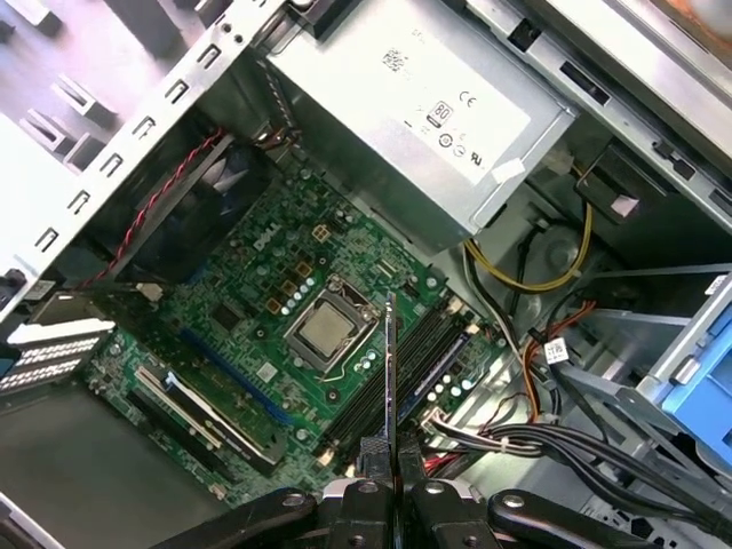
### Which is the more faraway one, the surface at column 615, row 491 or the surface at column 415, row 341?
surface at column 415, row 341

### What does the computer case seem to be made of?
It seems to be made mostly of metal.

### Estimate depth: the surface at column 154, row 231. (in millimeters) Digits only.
219

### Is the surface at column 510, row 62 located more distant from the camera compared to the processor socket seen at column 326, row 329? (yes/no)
no

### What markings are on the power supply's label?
CE, 80 and a QR-style code

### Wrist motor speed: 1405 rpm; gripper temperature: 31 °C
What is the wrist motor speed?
1405 rpm

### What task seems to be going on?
The robot seems to be assembling or repairing the inside of a desktop computer.

